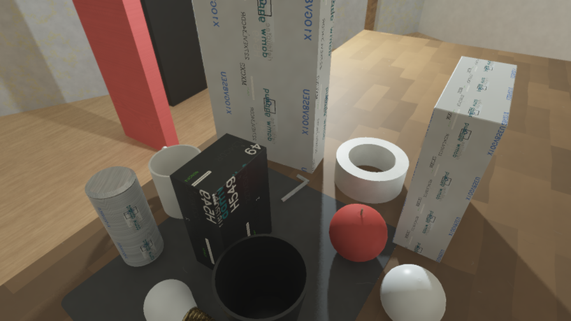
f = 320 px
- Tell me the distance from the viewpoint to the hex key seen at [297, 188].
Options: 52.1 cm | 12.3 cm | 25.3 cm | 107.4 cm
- 52.1 cm
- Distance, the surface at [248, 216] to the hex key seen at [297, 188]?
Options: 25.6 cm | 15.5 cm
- 15.5 cm
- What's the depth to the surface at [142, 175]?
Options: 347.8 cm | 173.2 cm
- 173.2 cm
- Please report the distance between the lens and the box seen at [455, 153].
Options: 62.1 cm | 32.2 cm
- 32.2 cm
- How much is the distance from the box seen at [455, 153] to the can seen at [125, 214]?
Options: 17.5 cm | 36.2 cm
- 36.2 cm
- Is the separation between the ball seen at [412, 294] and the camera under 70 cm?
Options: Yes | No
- Yes
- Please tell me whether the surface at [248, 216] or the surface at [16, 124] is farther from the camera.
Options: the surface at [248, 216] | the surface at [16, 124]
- the surface at [16, 124]
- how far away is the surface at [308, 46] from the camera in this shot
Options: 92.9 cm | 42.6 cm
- 42.6 cm
